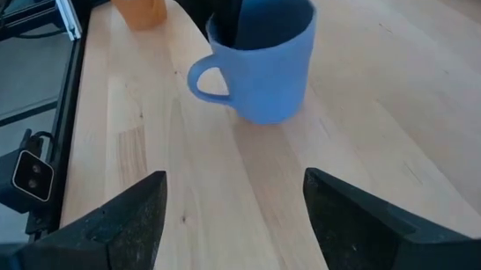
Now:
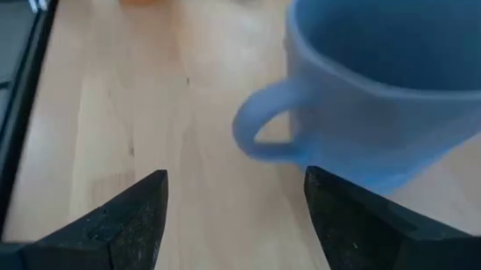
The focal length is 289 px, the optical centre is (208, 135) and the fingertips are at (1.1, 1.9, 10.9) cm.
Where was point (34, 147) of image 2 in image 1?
[81, 120]
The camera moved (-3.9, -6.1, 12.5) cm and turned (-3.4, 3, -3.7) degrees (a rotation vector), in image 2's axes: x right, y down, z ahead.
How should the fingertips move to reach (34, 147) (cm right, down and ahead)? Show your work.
Same point in image 1: (81, 120)
Lens distortion: small
With the camera's turn undone = (81, 120) rotated by (3.4, -3, 3.7) degrees = (64, 93)
Disparity in y = 93 - 147 = -54 px
Pixels from centre = 93 - 135 = -42 px
Depth = (focal length · move down - pixels from centre · move ahead) / disparity = (289 · (-6.1) - (-42) · 12.5) / (-54) = (-1762.9 - (-525)) / (-54) = -1237.9 / (-54) = 22.9 cm
Right of the camera ≈ -13.9 cm
Down from the camera ≈ 1.0 cm
Offset = (right, down, depth) - fingertips = (-13.9, 1.0, 22.9) - (1.1, 1.9, 10.9) = (-15.0, -0.9, 12.0) cm
Between the fingers? no
